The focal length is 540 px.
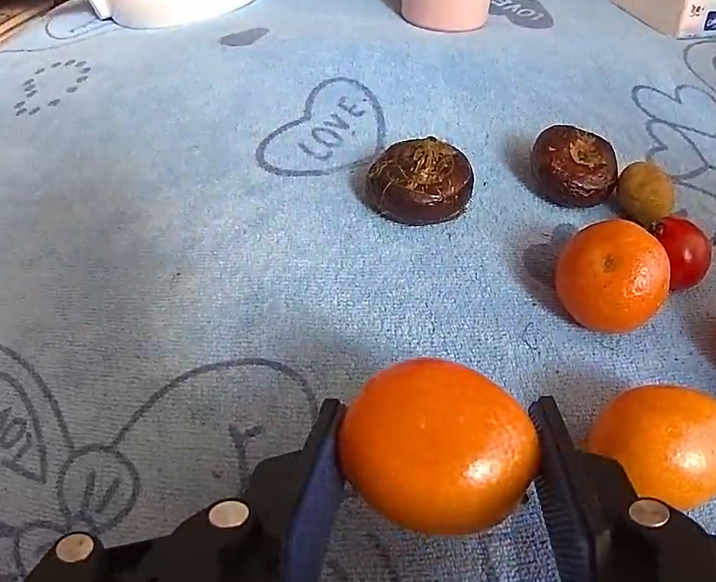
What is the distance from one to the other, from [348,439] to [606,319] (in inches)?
3.98

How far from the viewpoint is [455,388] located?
0.10 meters

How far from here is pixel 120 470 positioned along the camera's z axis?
0.14 m

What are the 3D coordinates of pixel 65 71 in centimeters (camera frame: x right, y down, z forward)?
(-19.5, -13.7, 28.9)

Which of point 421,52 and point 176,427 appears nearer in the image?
point 176,427

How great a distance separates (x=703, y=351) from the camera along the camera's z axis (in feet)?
0.54

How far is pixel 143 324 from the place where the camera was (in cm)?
17.4

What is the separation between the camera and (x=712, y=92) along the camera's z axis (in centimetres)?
29.5

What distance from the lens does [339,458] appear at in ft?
0.34

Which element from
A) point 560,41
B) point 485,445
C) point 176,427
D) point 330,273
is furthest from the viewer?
point 560,41

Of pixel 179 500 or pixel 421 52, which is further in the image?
pixel 421 52

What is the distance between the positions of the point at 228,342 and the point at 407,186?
8.6cm

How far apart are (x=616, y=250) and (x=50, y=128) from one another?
0.28m

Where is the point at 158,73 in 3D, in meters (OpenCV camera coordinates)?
(-0.122, -0.126, 0.284)

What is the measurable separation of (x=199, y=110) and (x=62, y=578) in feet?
0.79

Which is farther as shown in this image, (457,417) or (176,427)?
(176,427)

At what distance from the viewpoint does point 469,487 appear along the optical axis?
0.301 feet

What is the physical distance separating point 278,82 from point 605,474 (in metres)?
0.26

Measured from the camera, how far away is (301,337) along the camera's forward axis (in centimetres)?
17.2

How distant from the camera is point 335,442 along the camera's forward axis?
0.10 m

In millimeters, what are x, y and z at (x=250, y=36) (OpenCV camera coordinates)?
(-74, -163, 316)

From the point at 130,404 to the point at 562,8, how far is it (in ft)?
1.41

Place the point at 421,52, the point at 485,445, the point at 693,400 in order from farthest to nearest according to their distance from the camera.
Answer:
the point at 421,52 > the point at 693,400 > the point at 485,445
